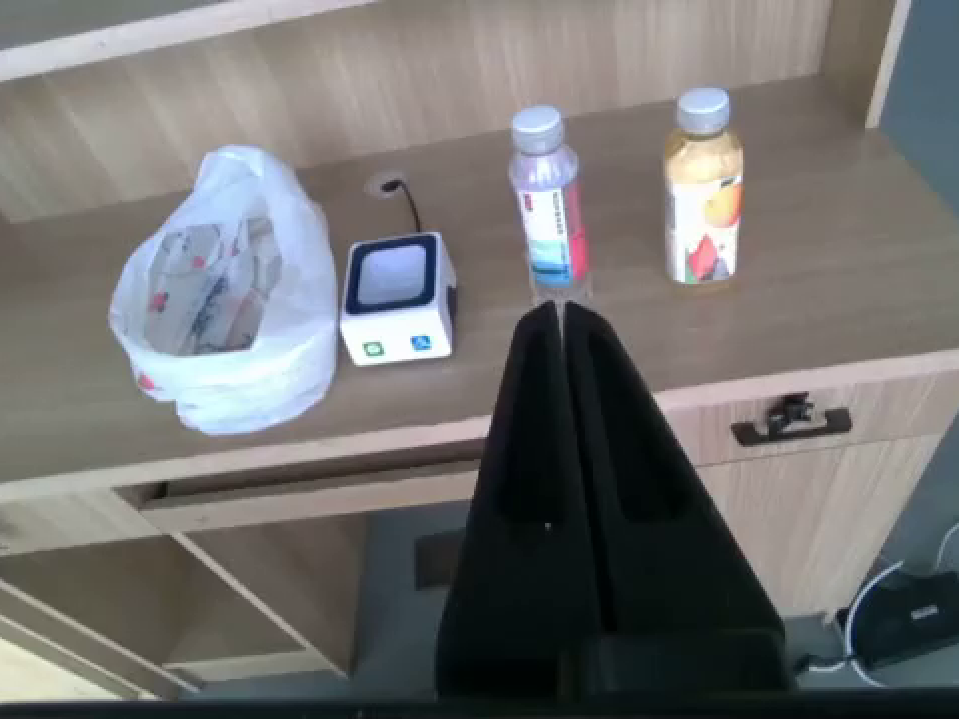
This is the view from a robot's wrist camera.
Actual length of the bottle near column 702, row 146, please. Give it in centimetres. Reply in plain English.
It's 17.4 cm long.
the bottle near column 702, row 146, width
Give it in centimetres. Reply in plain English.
Just about 5.9 cm.
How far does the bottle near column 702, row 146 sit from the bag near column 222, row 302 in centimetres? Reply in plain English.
It comes to 52.0 cm.
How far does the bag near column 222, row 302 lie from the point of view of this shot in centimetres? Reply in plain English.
Close to 71.4 cm.
